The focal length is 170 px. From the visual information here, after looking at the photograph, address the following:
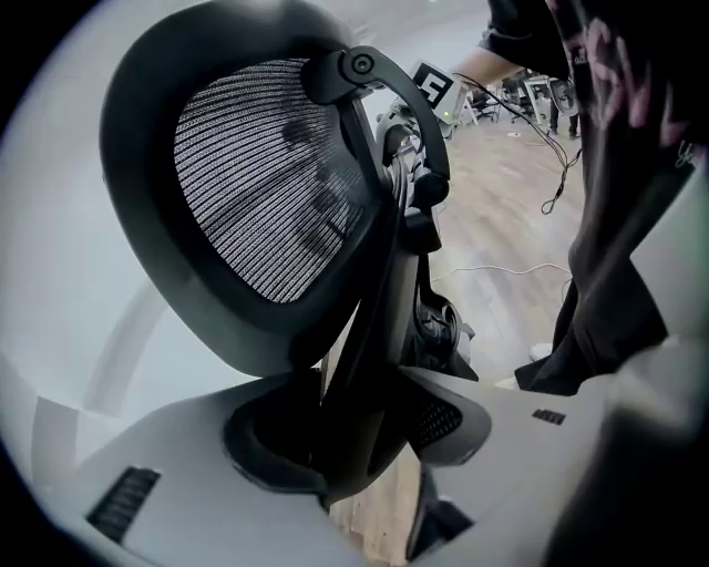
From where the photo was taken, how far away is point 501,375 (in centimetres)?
62.4

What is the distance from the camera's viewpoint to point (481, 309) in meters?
0.88

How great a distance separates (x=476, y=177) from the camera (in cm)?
152.6

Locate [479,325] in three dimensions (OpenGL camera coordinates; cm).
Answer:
(73.4, -24.7, -84.7)

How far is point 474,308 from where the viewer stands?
91.5 cm

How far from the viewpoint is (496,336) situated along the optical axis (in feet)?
2.44

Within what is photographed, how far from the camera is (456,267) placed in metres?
1.16

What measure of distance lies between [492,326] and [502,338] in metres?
0.09

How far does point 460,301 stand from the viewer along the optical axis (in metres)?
1.00

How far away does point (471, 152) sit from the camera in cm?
188.8

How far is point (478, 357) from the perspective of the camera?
29.83 inches

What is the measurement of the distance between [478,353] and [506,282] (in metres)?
0.49

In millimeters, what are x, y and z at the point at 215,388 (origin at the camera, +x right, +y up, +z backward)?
(-828, -620, -719)

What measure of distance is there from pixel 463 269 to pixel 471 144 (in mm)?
2723

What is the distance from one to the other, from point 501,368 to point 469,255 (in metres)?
0.83

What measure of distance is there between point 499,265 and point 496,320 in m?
0.41

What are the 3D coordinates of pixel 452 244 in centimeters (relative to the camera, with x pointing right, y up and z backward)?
(83.3, 34.0, -129.9)
